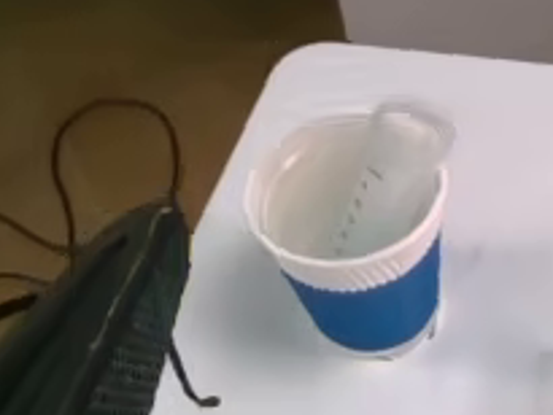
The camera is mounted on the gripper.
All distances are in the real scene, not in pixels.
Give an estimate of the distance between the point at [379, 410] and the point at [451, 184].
0.127 m.
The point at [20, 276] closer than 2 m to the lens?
Yes.
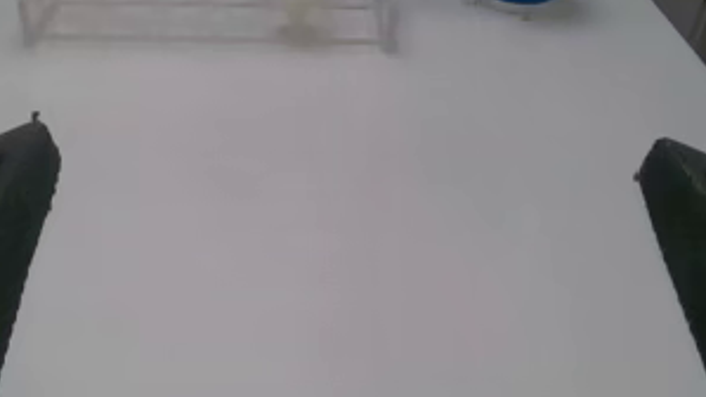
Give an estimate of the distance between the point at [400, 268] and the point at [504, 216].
0.065 m.
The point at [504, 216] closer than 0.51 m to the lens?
Yes.
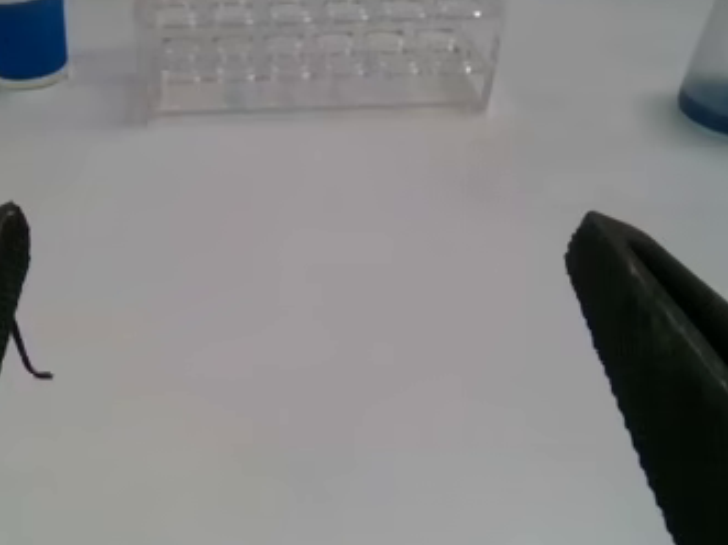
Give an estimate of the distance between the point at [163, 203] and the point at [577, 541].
0.266 m.
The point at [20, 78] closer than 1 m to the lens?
Yes.
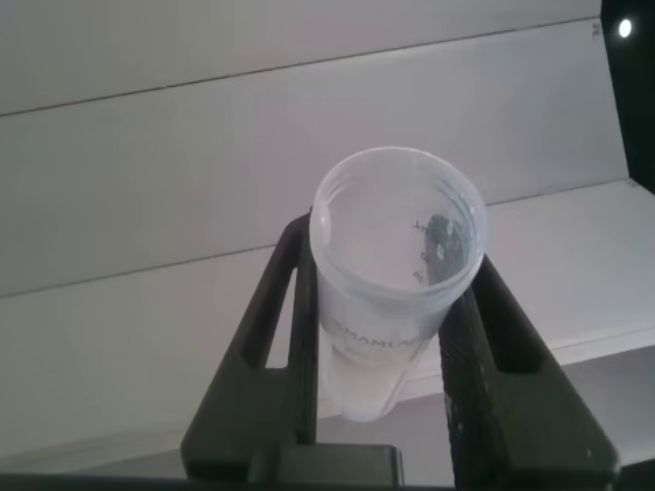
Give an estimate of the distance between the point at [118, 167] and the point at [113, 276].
0.249 m.
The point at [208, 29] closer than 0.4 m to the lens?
No.
